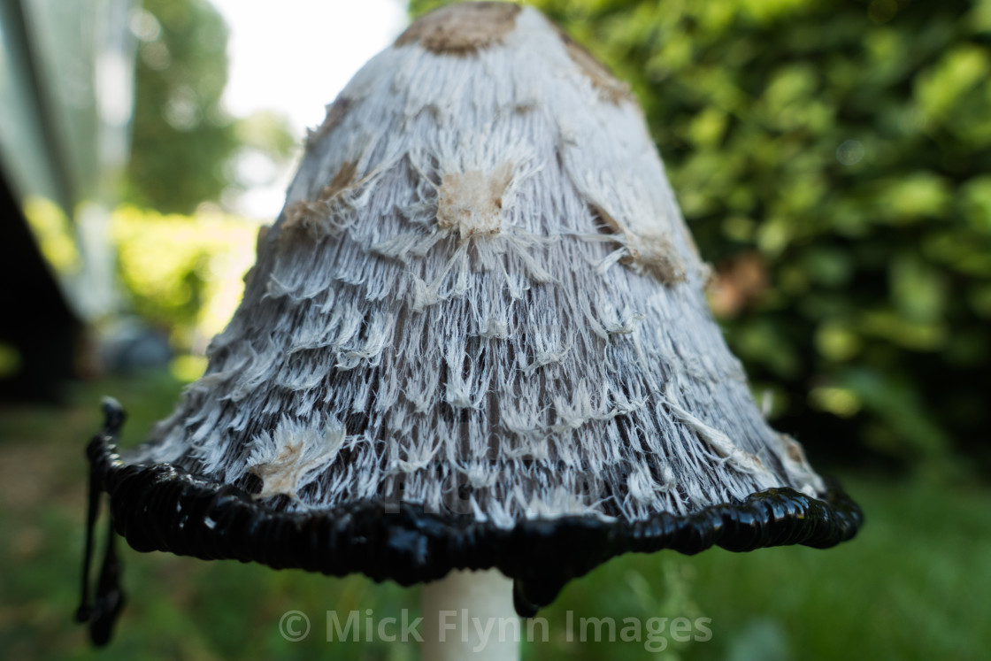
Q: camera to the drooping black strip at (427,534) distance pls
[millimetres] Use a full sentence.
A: From where the picture was taken, the drooping black strip at (427,534) is about 40 mm away.
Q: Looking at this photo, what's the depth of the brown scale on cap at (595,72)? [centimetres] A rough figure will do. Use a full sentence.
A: In camera coordinates, the brown scale on cap at (595,72) has a depth of 6 cm.
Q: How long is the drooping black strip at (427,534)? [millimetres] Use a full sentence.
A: The longest side of the drooping black strip at (427,534) is approximately 42 mm.
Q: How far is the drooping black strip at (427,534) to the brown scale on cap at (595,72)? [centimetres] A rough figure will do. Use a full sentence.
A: The drooping black strip at (427,534) and the brown scale on cap at (595,72) sit about 4 cm from each other.
